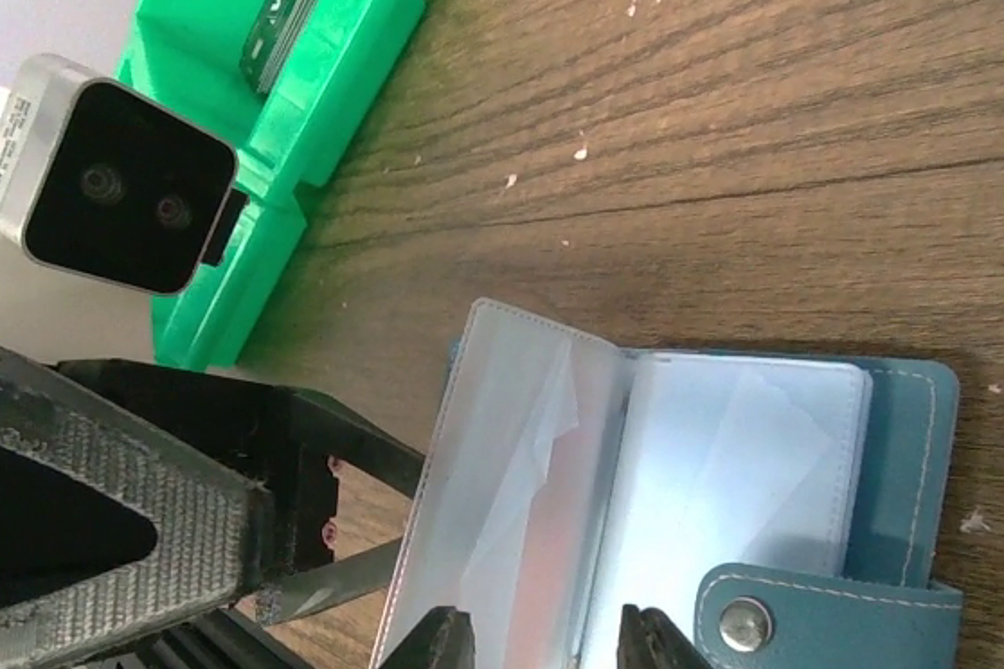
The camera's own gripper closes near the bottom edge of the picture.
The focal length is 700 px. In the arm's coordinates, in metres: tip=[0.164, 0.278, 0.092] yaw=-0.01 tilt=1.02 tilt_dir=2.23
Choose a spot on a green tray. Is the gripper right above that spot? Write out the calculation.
Green tray: at (197, 13)
Where the gripper would land: (733, 643)
Error right in the picture ≈ -0.290 m
Error up in the picture ≈ 0.329 m
Picture right, in the arm's axes = (cos(yaw), sin(yaw)) = (cos(-0.01), sin(-0.01)) = (1.000, -0.010)
Picture up, in the arm's axes = (-sin(yaw), cos(yaw)) = (0.010, 1.000)
Move = error right × picture right + error up × picture up = -0.290 × (1.000, -0.010) + 0.329 × (0.010, 1.000) = (-0.287, 0.332) m
Target = tip + move = (0.164, 0.278) + (-0.287, 0.332) = (-0.123, 0.610) m
Distance to move = √((-0.287)² + 0.332²) = 0.439 m
Lined up (within 0.02 m)? 0.439 ≥ 0.02, so no
